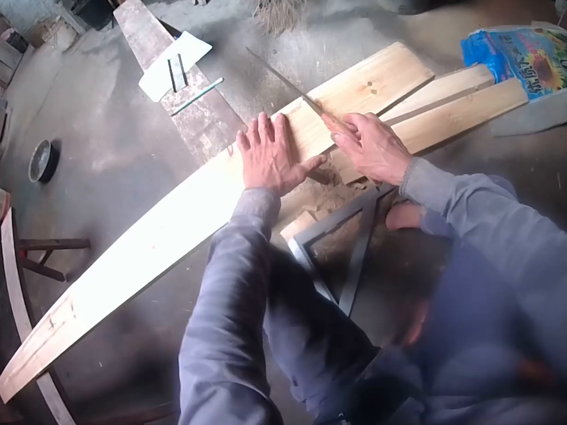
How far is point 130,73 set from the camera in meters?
1.460

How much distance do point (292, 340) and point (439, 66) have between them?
3.675 feet

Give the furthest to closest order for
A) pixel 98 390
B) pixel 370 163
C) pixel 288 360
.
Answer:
pixel 98 390 → pixel 288 360 → pixel 370 163

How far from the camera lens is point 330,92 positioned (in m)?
0.517

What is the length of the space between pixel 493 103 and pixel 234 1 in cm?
143.8

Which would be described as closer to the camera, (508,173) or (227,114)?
(227,114)

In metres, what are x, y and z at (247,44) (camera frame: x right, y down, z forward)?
(-0.186, -0.789, 1.170)

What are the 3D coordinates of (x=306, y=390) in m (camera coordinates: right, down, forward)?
(0.033, 0.318, 0.432)

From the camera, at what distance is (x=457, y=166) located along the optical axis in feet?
2.870

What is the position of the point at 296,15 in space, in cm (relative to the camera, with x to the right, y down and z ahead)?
(4.0, -91.5, 108.6)

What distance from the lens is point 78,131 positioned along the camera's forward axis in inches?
57.89

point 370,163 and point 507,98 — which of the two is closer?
point 370,163

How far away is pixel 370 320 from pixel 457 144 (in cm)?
72.2

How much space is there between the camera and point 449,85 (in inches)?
34.53

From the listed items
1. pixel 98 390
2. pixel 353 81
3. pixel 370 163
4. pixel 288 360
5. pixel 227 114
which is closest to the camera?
pixel 370 163

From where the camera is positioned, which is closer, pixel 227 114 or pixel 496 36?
pixel 227 114

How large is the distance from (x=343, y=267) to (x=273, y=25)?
3.624 ft

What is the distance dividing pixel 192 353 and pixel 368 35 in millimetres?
1268

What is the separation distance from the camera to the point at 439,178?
1.018 feet

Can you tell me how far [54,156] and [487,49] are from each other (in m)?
2.651

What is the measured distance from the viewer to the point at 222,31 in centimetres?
125.6

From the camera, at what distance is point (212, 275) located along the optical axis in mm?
317

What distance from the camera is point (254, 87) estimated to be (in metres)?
1.129
